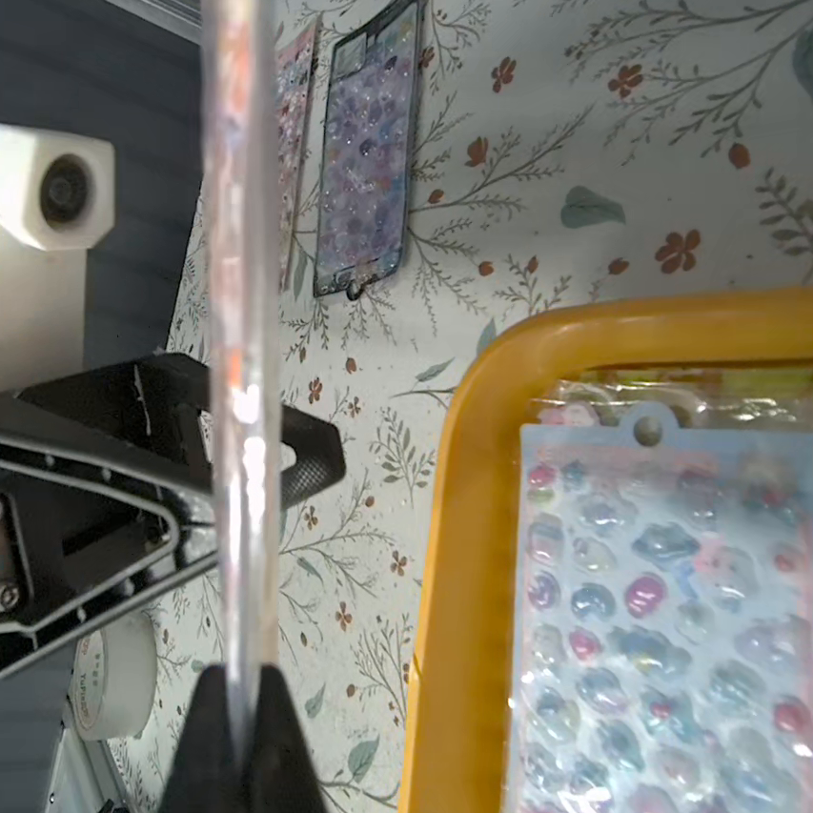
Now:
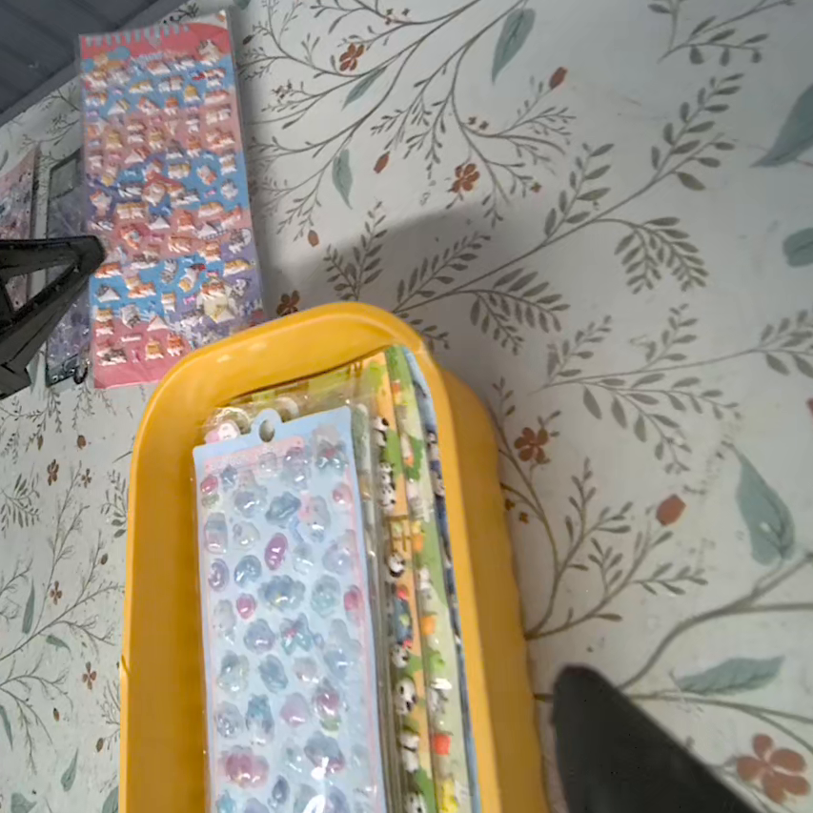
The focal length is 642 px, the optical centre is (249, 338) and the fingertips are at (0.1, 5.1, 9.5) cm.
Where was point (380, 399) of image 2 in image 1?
out of view
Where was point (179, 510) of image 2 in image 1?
[496, 498]
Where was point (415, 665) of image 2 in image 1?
out of view
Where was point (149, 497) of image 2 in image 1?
[461, 481]
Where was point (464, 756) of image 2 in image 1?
out of view
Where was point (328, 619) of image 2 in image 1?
[733, 721]
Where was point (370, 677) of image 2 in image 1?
out of view
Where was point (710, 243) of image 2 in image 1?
out of view
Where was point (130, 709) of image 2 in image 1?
[416, 713]
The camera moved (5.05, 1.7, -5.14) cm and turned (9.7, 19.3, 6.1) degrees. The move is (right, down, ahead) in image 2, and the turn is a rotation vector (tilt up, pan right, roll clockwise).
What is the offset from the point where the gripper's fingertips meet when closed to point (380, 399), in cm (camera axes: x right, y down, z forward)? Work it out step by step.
In image 1: out of view, so can't triangulate
Depth ≈ 25.1 cm
Right of the camera ≈ 5.1 cm
Down from the camera ≈ 2.2 cm
From the fingertips = (right, down, depth) − fingertips = (5.1, 2.2, 25.1) − (0.1, 5.1, 9.5) = (5.0, -2.9, 15.6) cm
Would the fingertips close on that exact spot? no
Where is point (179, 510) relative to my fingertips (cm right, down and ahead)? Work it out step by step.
In image 1: (496, 498)
Lens distortion: small
With the camera's turn undone = (496, 498) rotated by (-9.7, -19.3, -6.1) degrees = (296, 588)
Disparity in x = 296 − 179 = 117 px
Pixels from centre = 296 − 249 = 47 px
Depth = (focal length × move right − pixels from centre × move ahead) / disparity = (642 × 5.05 − 47 × (-5.14)) / 117 = (3242.1 − (-241.58)) / 117 = 3483.68 / 117 = 29.8 cm
Right of the camera ≈ -3.2 cm
Down from the camera ≈ 7.4 cm
From the fingertips = (right, down, depth) − fingertips = (-3.2, 7.4, 29.8) − (0.1, 5.1, 9.5) = (-3.3, 2.3, 20.3) cm
Would the fingertips close on that exact spot? no
